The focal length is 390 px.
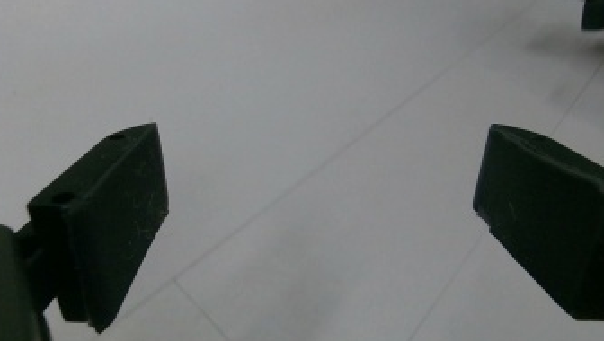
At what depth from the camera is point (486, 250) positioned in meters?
0.208

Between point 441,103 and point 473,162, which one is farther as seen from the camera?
point 441,103

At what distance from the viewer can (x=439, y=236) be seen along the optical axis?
0.685ft

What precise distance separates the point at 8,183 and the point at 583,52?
0.483 m

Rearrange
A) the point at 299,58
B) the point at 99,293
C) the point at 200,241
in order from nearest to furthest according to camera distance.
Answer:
the point at 99,293 → the point at 200,241 → the point at 299,58

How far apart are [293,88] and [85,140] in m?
0.134

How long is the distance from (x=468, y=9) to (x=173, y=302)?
40.8 cm

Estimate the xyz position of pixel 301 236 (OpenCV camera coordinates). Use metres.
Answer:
(-0.001, 0.033, 0.193)

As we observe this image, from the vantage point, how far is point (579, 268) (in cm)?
7.2

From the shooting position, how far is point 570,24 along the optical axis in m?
0.436

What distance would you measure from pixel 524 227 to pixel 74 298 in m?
0.091

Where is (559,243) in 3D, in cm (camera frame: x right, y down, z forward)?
(5.0, 1.4, 7.6)

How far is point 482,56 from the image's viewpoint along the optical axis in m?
0.350

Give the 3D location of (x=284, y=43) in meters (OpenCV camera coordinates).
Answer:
(-0.013, -0.099, 0.308)

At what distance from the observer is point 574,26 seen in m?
0.432

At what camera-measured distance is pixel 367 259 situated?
7.52 inches

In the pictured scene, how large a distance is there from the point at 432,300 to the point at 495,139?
11.5 cm

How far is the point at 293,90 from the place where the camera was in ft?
0.888

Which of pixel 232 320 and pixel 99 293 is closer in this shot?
pixel 99 293

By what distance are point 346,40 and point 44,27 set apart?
0.226m

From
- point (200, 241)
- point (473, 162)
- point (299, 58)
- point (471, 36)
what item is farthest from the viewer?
point (471, 36)

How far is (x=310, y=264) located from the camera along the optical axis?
7.22 inches

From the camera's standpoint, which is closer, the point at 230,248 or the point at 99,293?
the point at 99,293
